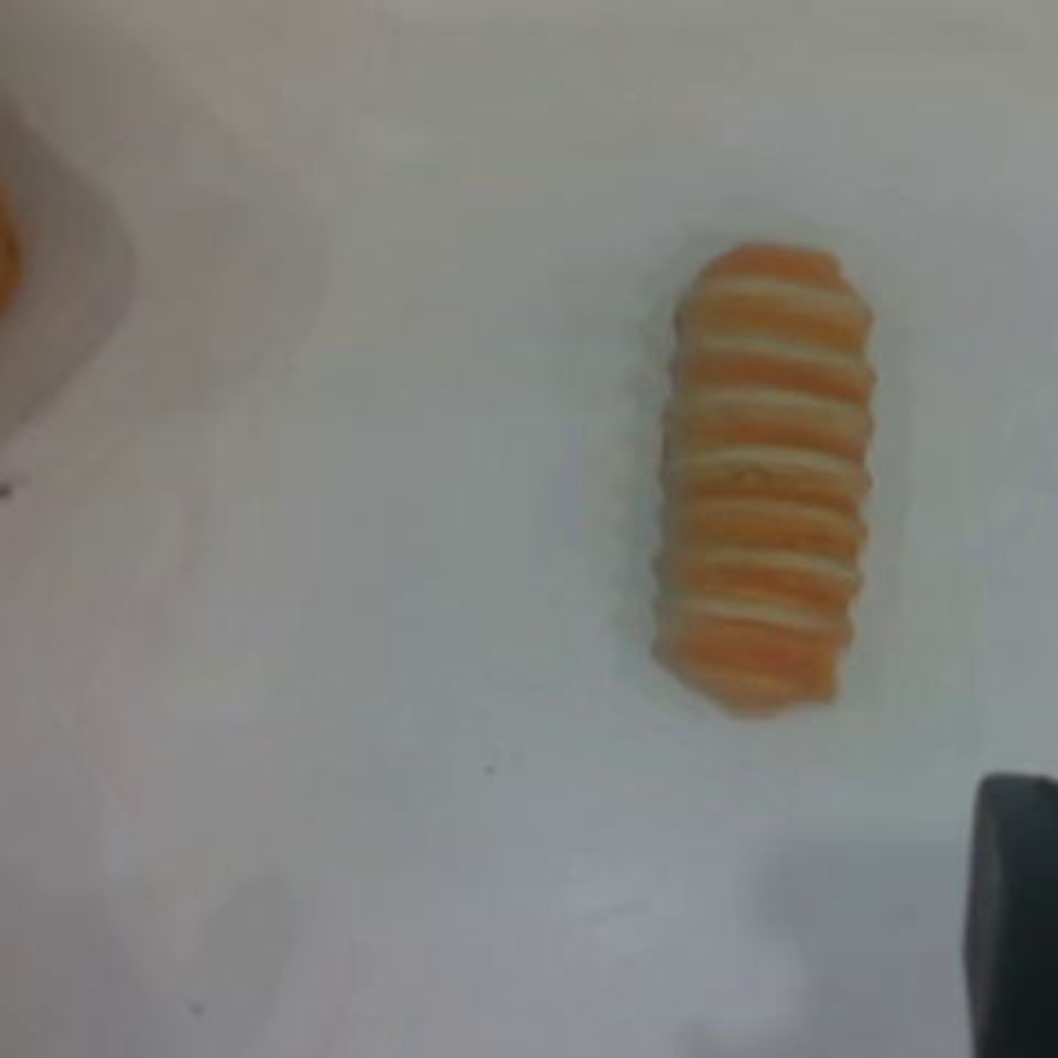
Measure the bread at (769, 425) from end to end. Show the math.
Real span: about 14.6 cm
Edge pixels: (756, 715), (777, 248)
Apparent span = sqrt((777 - 756)^2 + (715 - 248)^2) = 467 px
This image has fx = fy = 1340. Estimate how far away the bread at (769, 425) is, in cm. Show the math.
Distance from the camera = focal length * real span / apparent span = 1340 * 14.6 / 467 = 41.9 cm
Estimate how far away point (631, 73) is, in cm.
47.7
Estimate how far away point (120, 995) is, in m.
0.388
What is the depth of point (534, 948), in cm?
39.3
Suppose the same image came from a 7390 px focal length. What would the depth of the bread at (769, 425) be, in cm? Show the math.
Distance from the camera = focal length * real span / apparent span = 7390 * 14.6 / 467 = 231.0 cm
